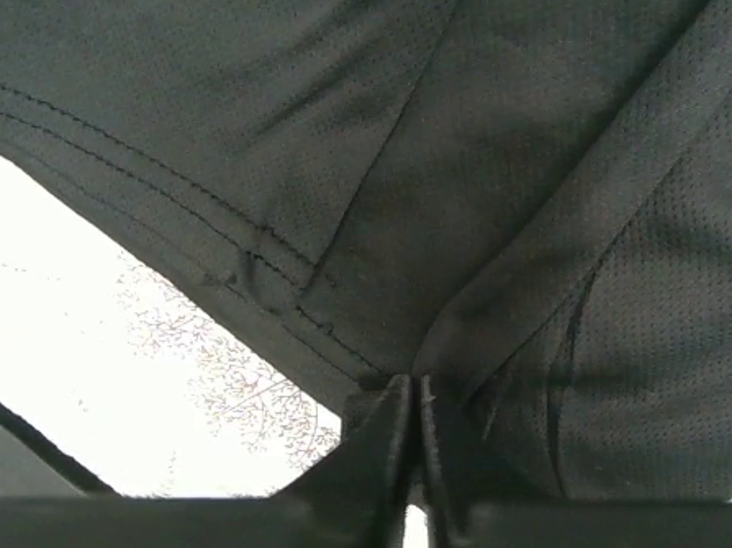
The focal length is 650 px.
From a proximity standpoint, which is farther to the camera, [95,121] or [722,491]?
[95,121]

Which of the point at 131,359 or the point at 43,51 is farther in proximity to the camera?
the point at 131,359

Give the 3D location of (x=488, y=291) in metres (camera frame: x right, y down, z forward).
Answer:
(0.028, 0.004, 0.142)

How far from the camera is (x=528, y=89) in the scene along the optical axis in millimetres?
124

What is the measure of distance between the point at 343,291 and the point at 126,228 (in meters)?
0.059

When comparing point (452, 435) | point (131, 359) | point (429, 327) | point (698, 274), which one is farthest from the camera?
point (131, 359)

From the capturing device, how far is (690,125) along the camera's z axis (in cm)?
11.3

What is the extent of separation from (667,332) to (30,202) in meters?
0.163

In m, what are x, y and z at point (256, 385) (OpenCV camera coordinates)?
(-0.030, 0.031, 0.183)

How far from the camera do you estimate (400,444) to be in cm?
10.2

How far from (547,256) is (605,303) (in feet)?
0.051

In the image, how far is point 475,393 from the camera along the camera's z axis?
15.0 cm

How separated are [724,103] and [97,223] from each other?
14.9 cm

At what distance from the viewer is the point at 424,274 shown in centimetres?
14.9

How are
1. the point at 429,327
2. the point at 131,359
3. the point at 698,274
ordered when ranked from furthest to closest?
the point at 131,359, the point at 429,327, the point at 698,274

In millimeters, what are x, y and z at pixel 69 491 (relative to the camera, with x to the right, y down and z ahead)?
(-105, 78, 233)

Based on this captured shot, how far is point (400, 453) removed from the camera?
97 mm

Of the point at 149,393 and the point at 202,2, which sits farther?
the point at 149,393

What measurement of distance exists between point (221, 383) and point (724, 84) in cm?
14.5

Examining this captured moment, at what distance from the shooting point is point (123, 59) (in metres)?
0.152

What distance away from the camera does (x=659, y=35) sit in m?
0.114

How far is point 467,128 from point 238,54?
2.04 inches

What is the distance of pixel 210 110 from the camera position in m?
0.150
